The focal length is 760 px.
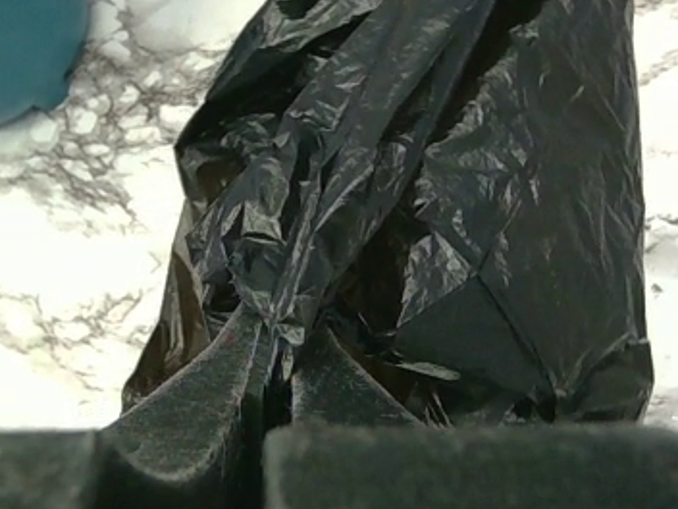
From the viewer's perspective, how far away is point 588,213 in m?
0.156

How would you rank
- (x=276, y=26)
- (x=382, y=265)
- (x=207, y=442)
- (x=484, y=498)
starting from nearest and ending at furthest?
(x=484, y=498)
(x=207, y=442)
(x=382, y=265)
(x=276, y=26)

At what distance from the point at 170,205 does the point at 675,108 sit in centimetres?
34.5

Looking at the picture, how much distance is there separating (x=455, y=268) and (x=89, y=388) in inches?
17.93

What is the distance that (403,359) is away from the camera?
0.456 ft

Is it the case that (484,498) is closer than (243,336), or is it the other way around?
(484,498)

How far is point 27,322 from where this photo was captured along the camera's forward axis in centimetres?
57.3

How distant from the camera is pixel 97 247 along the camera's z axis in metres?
0.569

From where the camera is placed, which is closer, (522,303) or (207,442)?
(207,442)

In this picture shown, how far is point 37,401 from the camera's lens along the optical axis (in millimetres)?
549

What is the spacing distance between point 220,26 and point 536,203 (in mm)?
493

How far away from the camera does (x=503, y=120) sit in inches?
5.54

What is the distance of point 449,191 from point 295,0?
0.294ft

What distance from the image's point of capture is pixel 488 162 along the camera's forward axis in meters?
0.139

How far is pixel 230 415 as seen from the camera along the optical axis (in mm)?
85

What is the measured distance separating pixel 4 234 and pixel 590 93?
55.9 centimetres

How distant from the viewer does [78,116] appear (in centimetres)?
61.6

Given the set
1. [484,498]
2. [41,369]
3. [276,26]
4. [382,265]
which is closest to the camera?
[484,498]

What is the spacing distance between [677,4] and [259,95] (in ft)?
1.203

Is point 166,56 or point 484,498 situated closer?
point 484,498

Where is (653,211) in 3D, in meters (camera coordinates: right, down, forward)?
(0.180, -0.025, 0.434)

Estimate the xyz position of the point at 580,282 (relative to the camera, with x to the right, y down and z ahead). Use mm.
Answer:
(49, 6, 156)

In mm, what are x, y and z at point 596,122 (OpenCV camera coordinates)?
(53, -27, 154)
